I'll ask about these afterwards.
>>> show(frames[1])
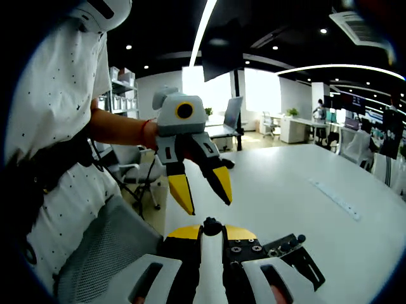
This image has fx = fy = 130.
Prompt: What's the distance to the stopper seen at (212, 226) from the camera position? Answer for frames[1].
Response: around 11 cm

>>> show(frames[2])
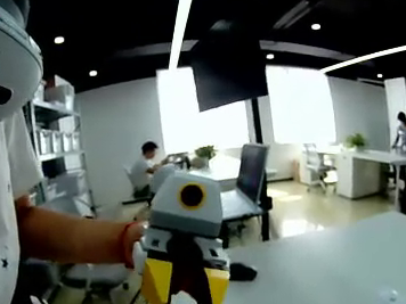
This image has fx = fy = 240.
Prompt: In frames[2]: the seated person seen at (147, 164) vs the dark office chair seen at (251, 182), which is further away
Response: the seated person

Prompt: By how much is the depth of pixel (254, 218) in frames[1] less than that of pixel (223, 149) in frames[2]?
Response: 421 cm

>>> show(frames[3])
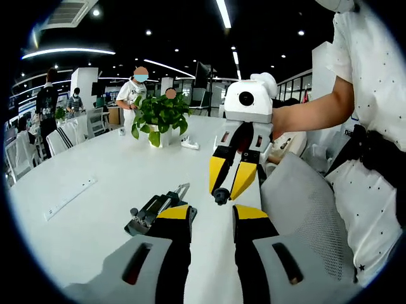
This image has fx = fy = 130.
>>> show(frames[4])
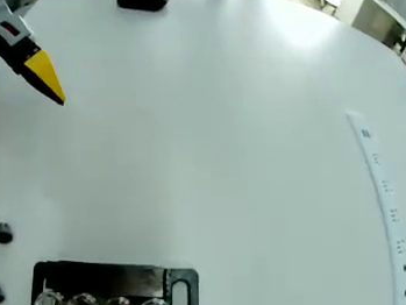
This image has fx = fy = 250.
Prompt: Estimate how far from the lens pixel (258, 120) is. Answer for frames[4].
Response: around 28 cm

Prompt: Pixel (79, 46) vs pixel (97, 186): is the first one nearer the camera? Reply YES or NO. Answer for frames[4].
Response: NO

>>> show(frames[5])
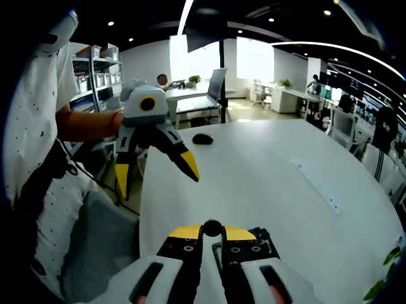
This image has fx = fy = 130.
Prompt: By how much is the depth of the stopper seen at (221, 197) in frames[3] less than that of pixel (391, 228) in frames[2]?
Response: 62 cm

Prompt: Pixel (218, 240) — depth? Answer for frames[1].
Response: around 28 cm

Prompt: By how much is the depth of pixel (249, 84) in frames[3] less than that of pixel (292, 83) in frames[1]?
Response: 411 cm

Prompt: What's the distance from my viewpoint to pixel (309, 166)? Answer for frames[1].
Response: around 58 cm

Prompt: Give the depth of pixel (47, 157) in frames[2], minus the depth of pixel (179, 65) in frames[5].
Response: -139 cm

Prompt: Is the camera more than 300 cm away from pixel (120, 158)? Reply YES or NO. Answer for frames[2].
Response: YES

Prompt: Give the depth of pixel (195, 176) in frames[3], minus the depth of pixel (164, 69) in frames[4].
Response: 16 cm

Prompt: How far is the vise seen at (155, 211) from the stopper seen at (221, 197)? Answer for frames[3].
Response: around 19 cm

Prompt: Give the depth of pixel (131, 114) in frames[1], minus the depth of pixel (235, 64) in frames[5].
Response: -105 cm

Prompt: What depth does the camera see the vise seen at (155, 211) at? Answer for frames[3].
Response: around 25 cm

